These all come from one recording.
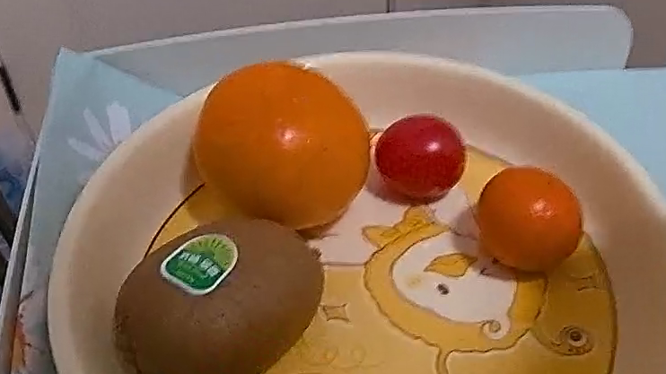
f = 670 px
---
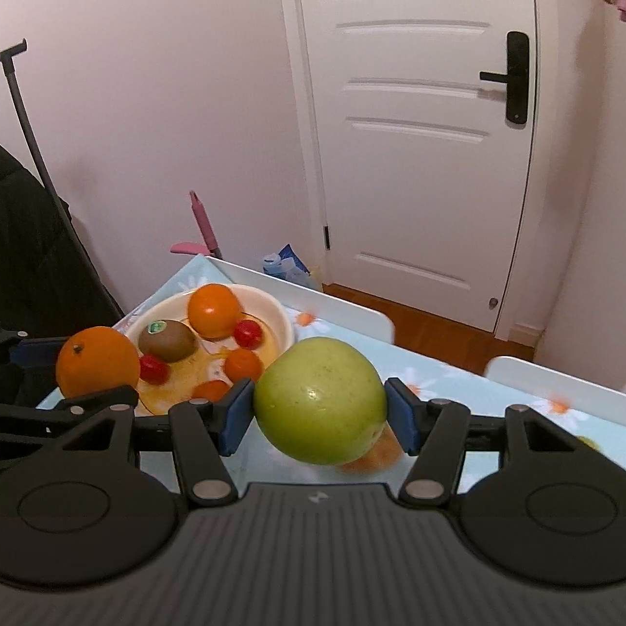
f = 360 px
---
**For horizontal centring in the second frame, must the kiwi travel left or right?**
Right

